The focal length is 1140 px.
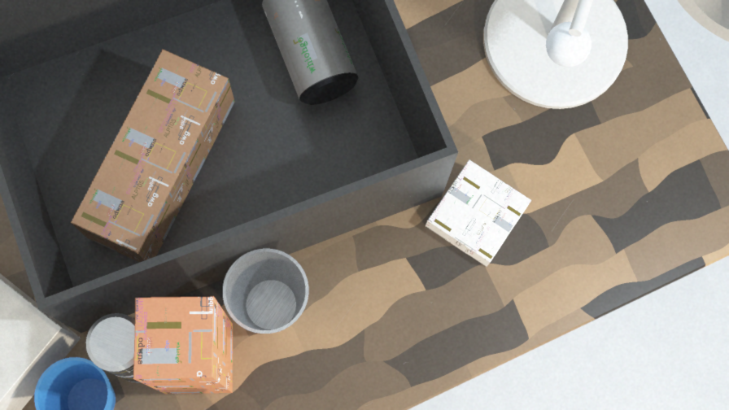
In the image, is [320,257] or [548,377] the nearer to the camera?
[320,257]

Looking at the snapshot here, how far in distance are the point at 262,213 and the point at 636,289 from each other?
0.400m

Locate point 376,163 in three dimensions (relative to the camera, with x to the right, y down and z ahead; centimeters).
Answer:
(1.3, -4.5, 121.2)

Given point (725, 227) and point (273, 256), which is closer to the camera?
point (273, 256)

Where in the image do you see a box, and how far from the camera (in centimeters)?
[183, 345], 97.9 centimeters

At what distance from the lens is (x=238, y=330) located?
3.841 ft

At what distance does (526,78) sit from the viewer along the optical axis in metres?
1.227

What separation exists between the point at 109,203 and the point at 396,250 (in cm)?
29.8

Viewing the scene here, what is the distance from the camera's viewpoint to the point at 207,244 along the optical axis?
3.340ft

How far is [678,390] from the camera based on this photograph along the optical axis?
1774 millimetres

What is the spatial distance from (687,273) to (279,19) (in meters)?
0.504

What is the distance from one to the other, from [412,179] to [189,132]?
23.2 centimetres

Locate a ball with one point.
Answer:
(567, 45)

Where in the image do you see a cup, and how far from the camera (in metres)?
(265,290), 1.177 metres

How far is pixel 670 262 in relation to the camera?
3.930 feet

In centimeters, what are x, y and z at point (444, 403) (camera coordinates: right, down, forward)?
(12.4, 30.6, 176.1)

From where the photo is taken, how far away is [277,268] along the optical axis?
1.139 m

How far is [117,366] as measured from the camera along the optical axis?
40.43 inches

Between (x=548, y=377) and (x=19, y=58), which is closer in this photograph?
(x=19, y=58)

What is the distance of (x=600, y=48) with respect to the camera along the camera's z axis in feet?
4.057
